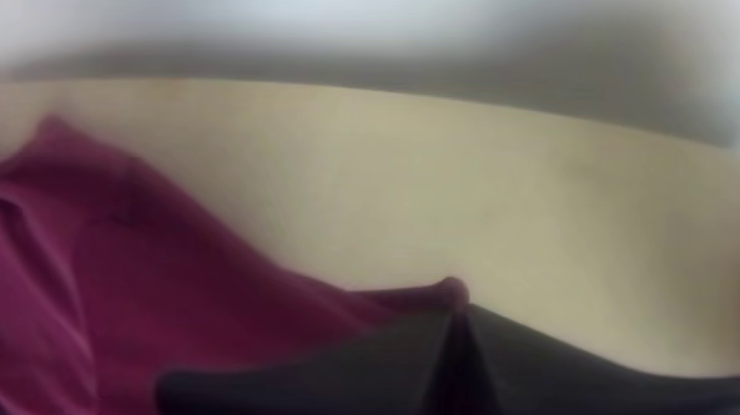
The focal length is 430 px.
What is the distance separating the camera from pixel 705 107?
31.8 centimetres

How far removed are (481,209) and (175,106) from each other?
231mm

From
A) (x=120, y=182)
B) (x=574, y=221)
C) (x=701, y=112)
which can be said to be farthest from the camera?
(x=701, y=112)

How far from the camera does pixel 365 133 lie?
252mm

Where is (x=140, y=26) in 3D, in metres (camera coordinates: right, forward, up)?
(-0.284, 0.424, 0.206)

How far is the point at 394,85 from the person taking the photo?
0.424 meters

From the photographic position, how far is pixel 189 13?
39.5 cm

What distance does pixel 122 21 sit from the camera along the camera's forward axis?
42.1cm

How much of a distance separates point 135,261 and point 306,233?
0.359 ft

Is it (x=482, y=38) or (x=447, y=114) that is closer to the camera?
(x=447, y=114)

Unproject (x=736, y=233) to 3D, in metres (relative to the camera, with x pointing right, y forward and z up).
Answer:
(0.212, 0.183, -0.017)

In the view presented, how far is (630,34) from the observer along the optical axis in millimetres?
289

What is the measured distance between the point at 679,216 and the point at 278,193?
22.9cm

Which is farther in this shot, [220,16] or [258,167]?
[220,16]

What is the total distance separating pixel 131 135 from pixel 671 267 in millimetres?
364

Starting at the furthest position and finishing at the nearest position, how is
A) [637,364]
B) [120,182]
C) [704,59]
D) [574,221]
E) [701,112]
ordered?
[701,112] > [704,59] > [120,182] > [574,221] > [637,364]

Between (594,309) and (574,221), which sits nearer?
(594,309)

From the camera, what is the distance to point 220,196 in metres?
0.240

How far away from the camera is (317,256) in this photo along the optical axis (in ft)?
0.711

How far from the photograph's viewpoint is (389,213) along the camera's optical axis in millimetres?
223

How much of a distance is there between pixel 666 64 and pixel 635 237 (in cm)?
21.5

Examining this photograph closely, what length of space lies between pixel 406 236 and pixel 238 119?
0.463ft

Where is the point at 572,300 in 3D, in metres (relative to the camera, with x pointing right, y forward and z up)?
(0.095, 0.186, -0.046)
